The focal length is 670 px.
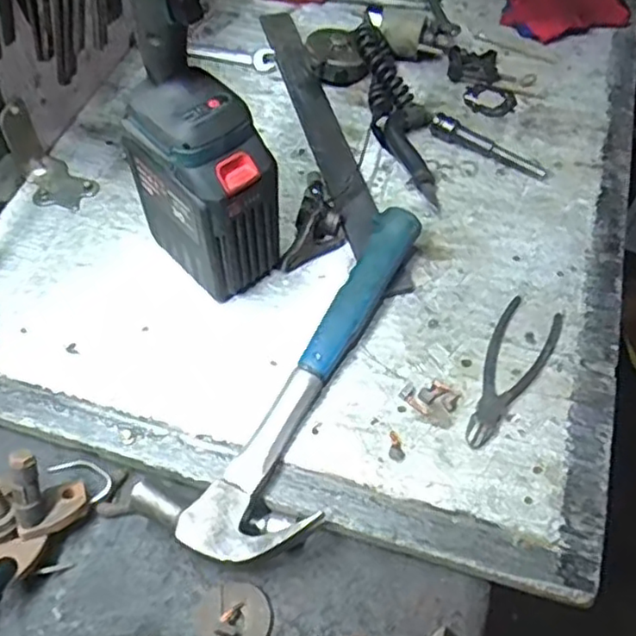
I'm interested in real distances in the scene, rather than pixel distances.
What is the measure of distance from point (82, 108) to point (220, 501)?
0.491 metres

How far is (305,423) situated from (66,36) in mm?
361

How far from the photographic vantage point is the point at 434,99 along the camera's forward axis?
76.7cm

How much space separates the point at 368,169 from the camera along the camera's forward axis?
27.16 inches

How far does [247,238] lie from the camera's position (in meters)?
0.545

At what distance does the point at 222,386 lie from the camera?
1.787 ft

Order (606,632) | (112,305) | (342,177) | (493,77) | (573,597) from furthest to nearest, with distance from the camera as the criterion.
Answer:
(606,632), (493,77), (342,177), (112,305), (573,597)

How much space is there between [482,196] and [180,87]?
0.335 m

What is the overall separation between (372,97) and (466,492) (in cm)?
44.8

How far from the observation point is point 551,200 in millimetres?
672

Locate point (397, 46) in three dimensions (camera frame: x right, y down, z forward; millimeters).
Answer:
(93, -317, 777)

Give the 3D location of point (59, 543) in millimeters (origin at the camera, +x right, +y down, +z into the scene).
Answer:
(-194, 169, 499)

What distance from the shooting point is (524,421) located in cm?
53.0

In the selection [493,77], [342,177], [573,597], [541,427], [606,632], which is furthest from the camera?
[606,632]

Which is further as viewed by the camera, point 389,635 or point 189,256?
point 189,256

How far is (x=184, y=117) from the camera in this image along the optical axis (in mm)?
462

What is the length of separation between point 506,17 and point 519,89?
0.148 m

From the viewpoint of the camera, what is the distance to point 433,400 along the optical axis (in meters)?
0.536

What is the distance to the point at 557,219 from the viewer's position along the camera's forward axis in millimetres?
660

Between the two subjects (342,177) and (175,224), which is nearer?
(175,224)

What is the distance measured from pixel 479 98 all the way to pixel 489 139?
8.0 centimetres

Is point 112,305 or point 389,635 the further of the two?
point 112,305

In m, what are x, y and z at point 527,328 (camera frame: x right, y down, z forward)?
(0.183, 0.009, 0.581)
